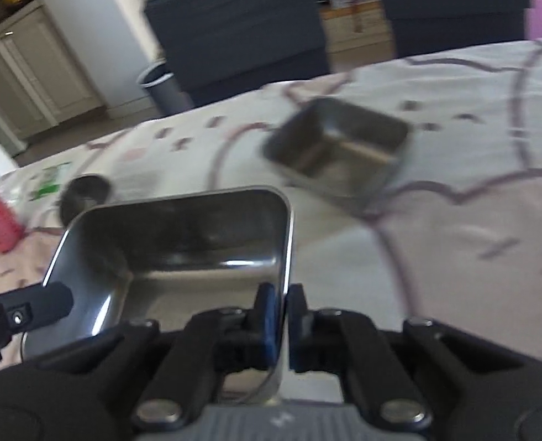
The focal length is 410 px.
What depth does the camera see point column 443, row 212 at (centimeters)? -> 35.4 centimeters
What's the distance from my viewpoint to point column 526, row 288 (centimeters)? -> 28.1 centimeters
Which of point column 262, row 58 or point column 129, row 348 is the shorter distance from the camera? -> Point column 129, row 348
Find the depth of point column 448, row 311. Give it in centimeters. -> 29.7 centimeters
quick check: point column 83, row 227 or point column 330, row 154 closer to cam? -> Point column 83, row 227
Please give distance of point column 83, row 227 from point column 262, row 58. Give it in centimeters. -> 84.5 centimeters
